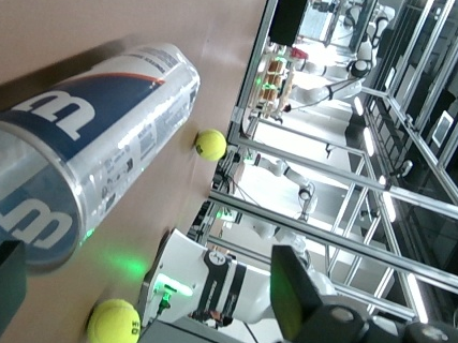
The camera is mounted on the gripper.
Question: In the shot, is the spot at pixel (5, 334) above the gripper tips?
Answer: no

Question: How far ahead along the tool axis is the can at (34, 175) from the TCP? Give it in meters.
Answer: 0.047 m

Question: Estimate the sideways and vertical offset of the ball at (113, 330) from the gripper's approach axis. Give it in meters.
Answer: left: 0.064 m; down: 0.230 m

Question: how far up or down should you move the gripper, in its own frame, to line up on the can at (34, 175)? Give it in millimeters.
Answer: up: 26 mm

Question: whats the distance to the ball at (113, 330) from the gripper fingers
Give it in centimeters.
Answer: 39.3 cm

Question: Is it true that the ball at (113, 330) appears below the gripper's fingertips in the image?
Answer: yes

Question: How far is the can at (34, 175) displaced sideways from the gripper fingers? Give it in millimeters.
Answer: left: 60 mm

